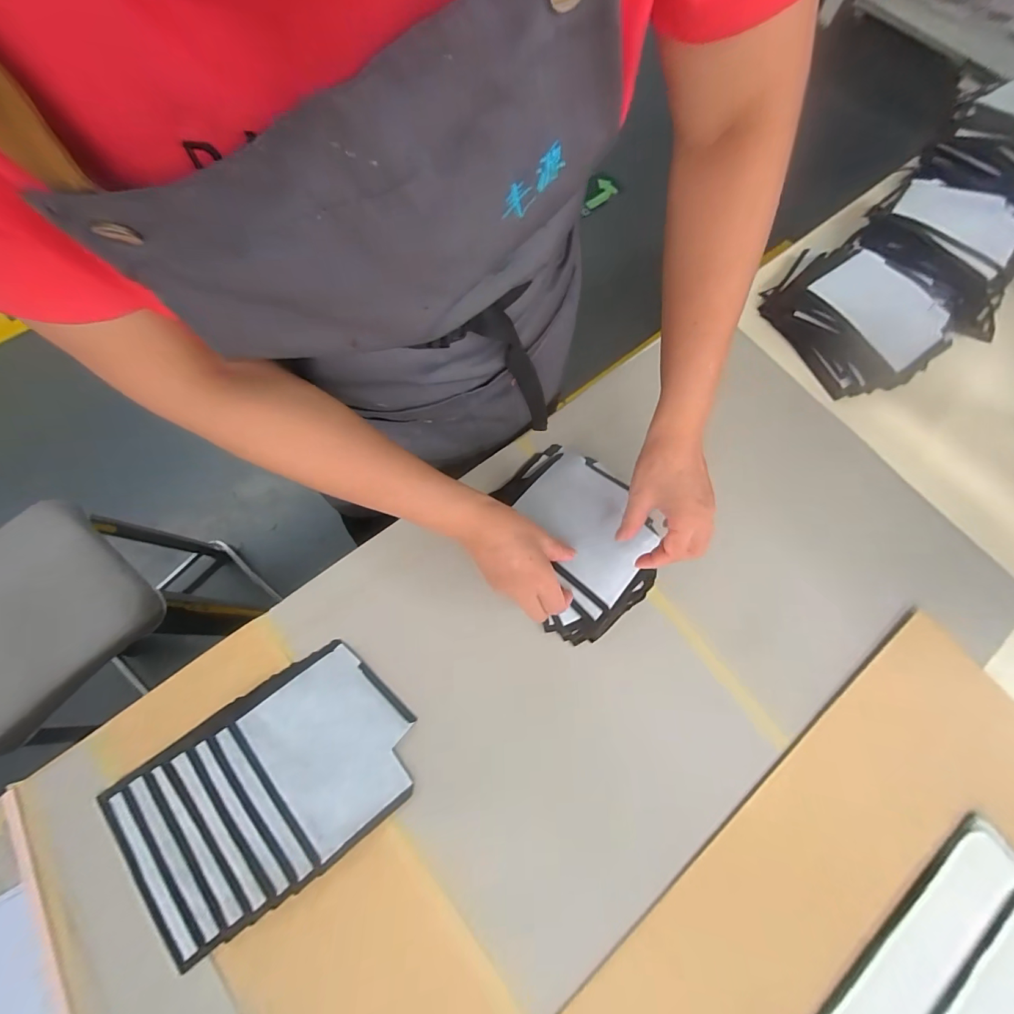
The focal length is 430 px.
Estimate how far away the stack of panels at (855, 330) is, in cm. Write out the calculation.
Endpoints: (801, 253), (909, 379)
Actual size: about 22.8 cm
Size in the image = sqrt((909 - 801)^2 + (379 - 253)^2) = 166 px
Distance from the camera = focal length * actual size / size in the image = 430 * 22.8 / 166 = 59.1 cm
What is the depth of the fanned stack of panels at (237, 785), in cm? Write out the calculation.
Endpoints: (138, 891), (404, 705)
Actual size: about 31.2 cm
Size in the image = sqrt((404 - 138)^2 + (891 - 705)^2) = 325 px
Distance from the camera = focal length * actual size / size in the image = 430 * 31.2 / 325 = 41.3 cm
